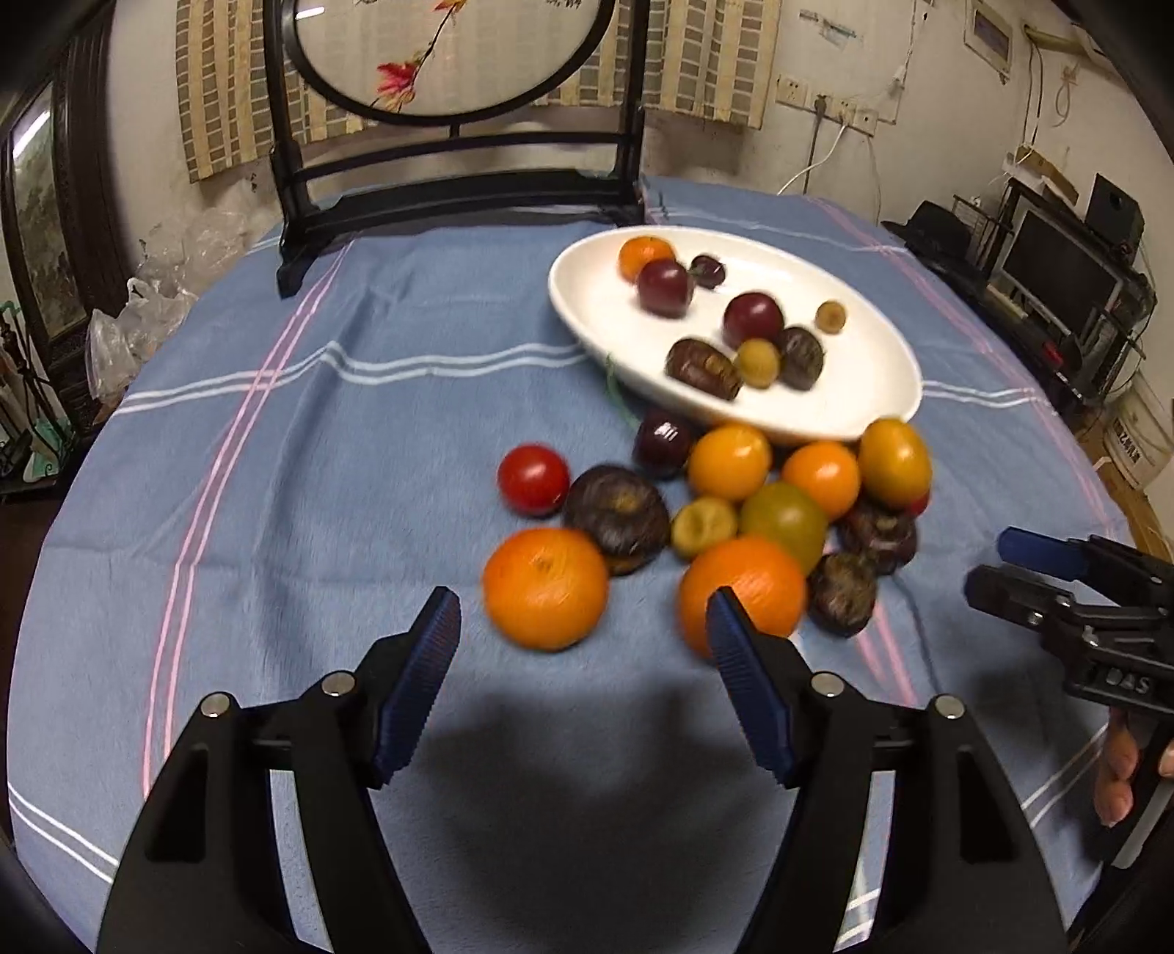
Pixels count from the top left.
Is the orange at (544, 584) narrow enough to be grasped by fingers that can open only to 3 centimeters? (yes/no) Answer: No.
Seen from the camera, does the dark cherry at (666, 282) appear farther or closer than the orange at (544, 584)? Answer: Farther.
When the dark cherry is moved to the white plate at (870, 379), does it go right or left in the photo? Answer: Right.
